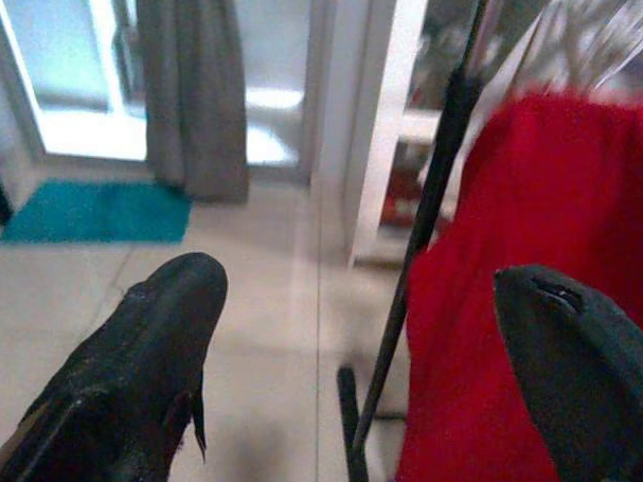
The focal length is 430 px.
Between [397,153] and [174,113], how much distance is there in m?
0.588

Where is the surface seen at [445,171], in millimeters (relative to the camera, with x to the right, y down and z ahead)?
(120, -68, 420)

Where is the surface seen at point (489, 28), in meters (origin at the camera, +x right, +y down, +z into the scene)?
(0.134, -0.169, 0.342)

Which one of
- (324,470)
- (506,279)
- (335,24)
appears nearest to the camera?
(506,279)

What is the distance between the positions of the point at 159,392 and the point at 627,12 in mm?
1035

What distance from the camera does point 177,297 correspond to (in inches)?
2.97

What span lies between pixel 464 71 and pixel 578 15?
637 millimetres

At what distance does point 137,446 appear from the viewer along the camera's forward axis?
6.2 centimetres

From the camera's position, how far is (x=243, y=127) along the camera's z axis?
1.167m

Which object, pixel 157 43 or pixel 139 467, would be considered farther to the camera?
pixel 157 43

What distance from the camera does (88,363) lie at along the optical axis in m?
0.061

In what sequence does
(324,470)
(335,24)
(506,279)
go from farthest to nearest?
(335,24), (324,470), (506,279)

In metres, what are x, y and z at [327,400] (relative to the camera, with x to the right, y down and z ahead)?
(0.014, 0.334, 0.899)

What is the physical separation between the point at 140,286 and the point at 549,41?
3.218ft

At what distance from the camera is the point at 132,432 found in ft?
0.200

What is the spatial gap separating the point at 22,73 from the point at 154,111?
1.614 feet

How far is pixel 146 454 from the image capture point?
64 millimetres

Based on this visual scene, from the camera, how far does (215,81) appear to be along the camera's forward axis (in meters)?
1.065

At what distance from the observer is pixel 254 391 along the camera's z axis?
90.2cm

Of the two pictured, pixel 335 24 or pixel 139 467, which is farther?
pixel 335 24

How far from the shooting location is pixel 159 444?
66mm

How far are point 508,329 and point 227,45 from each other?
1.088 metres

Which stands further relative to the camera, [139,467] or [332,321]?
[332,321]
